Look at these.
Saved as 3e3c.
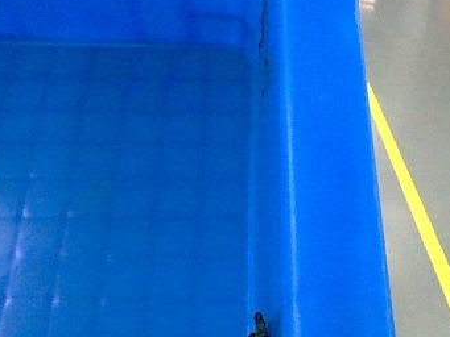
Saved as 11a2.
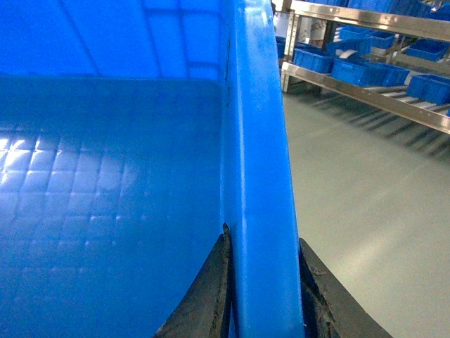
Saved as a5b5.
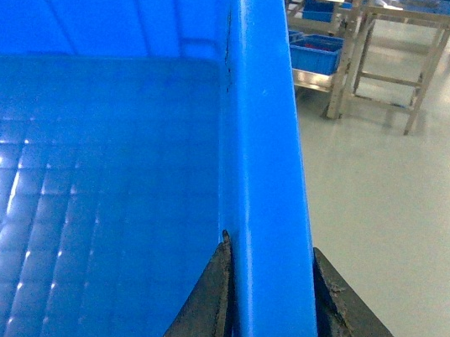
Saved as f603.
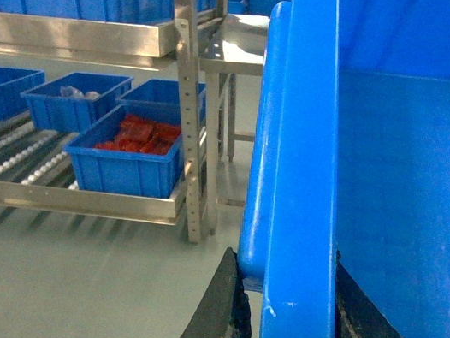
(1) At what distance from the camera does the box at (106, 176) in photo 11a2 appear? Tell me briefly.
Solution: 24.6cm, roughly.
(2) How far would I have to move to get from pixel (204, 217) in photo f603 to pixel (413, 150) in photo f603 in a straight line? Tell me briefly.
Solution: Around 128.8cm, point to point.
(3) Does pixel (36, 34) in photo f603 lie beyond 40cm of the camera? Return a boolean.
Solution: true
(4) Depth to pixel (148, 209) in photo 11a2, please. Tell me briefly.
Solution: Maybe 23.4cm.
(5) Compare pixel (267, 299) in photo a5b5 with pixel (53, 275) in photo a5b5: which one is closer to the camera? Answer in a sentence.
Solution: That's pixel (267, 299) in photo a5b5.
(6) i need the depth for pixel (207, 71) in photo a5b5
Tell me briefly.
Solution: Somewhere near 28.8cm.
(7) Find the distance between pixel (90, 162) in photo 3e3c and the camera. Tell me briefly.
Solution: Close to 26.2cm.
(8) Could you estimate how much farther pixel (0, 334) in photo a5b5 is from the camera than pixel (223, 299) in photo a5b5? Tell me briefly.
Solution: Something like 13.2cm.
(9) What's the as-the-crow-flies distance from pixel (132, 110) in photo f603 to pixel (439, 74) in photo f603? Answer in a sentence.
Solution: My estimate is 143.0cm.
